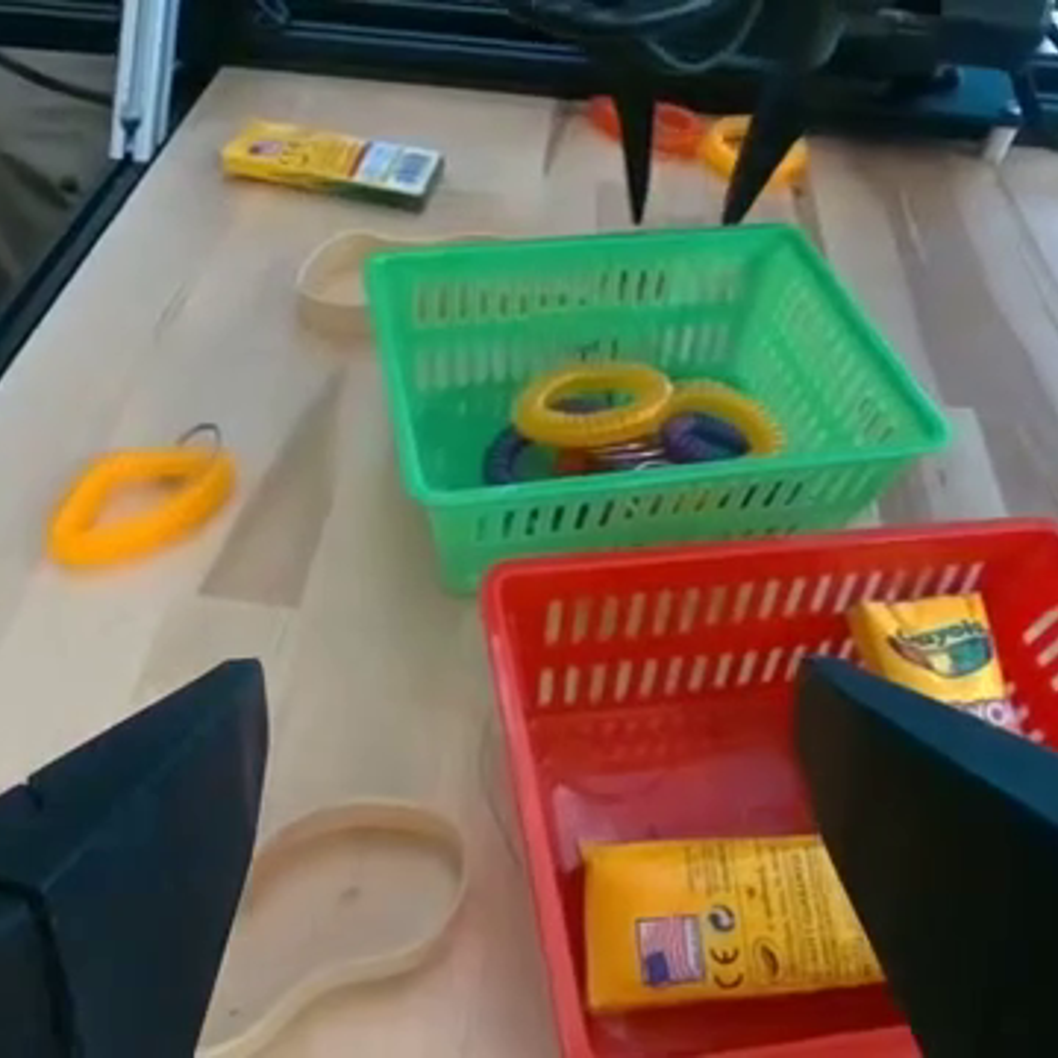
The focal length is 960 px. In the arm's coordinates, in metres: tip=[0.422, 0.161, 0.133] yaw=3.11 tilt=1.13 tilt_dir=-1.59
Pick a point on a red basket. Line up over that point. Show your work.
Red basket: pixel (653, 642)
Spot straight below the gripper: (526, 956)
Error right in the image ≈ 0.037 m
Error up in the image ≈ 0.088 m
Image right, in the arm's axes = (cos(yaw), sin(yaw)) = (cos(3.11), sin(3.11)) = (-1.000, 0.032)
Image up, in the arm's axes = (-sin(yaw), cos(yaw)) = (-0.032, -1.000)
Move = error right × image right + error up × image up = 0.037 × (-1.000, 0.032) + 0.088 × (-0.032, -1.000) = (-0.040, -0.087) m
Goal = tip + move = (0.422, 0.161) + (-0.040, -0.087) = (0.382, 0.074) m
Length of the move = √((-0.040)² + (-0.087)²) = 0.096 m
Lined up already (within 0.02 m)? 0.096 ≥ 0.02, so no
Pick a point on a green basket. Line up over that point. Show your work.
Green basket: pixel (718, 304)
Spot straight below the gripper: (526, 956)
Error right in the image ≈ 0.079 m
Error up in the image ≈ 0.233 m
Image right, in the arm's axes = (cos(yaw), sin(yaw)) = (cos(3.11), sin(3.11)) = (-1.000, 0.032)
Image up, in the arm's axes = (-sin(yaw), cos(yaw)) = (-0.032, -1.000)
Move = error right × image right + error up × image up = 0.079 × (-1.000, 0.032) + 0.233 × (-0.032, -1.000) = (-0.086, -0.230) m
Goal = tip + move = (0.422, 0.161) + (-0.086, -0.230) = (0.336, -0.069) m
Length of the move = √((-0.086)² + (-0.230)²) = 0.246 m
Lined up already (within 0.02 m)? 0.246 ≥ 0.02, so no
